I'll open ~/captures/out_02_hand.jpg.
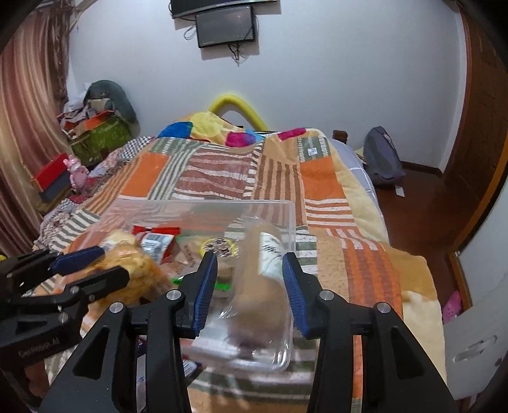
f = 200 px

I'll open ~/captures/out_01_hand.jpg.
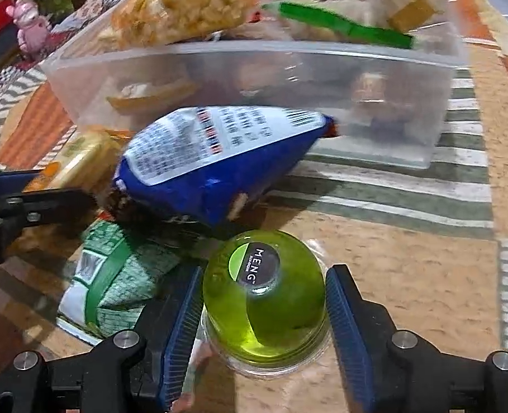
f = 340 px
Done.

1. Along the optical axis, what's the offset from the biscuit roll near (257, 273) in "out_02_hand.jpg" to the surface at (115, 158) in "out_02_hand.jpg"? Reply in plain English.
Depth difference is 0.785 metres.
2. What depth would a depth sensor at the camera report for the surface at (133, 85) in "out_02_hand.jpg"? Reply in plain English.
Depth: 1.170 metres.
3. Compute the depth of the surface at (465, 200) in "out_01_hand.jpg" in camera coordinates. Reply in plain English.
Approximately 0.150 metres.
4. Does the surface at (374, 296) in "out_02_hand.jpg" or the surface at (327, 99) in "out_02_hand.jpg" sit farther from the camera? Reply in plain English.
That's the surface at (327, 99) in "out_02_hand.jpg".
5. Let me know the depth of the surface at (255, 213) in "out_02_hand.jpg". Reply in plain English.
About 0.205 metres from the camera.
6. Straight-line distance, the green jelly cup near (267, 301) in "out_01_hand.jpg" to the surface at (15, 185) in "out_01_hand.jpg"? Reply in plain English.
I'd say 0.164 metres.
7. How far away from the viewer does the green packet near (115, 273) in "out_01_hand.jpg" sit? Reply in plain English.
Depth: 0.135 metres.
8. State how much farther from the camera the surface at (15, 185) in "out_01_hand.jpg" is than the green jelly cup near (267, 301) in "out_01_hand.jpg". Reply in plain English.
0.060 metres more distance.
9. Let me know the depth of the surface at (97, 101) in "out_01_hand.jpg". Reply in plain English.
Looks like 0.203 metres.
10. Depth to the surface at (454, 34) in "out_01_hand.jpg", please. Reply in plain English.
The surface at (454, 34) in "out_01_hand.jpg" sits about 0.121 metres away.
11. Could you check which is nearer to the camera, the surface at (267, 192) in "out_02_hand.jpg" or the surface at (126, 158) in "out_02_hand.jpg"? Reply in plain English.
The surface at (267, 192) in "out_02_hand.jpg" sits closer.
